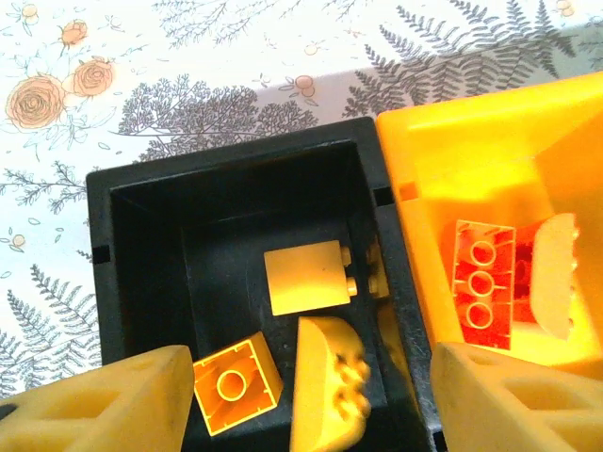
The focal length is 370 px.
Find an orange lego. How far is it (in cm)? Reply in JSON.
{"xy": [237, 380], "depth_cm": 16.8}
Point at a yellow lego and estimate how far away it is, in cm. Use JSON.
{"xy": [308, 280], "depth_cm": 18.1}
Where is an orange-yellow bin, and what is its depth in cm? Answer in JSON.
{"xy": [510, 157], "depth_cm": 20.9}
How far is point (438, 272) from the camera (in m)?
0.135
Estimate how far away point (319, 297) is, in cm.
18.0
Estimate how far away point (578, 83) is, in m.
0.149
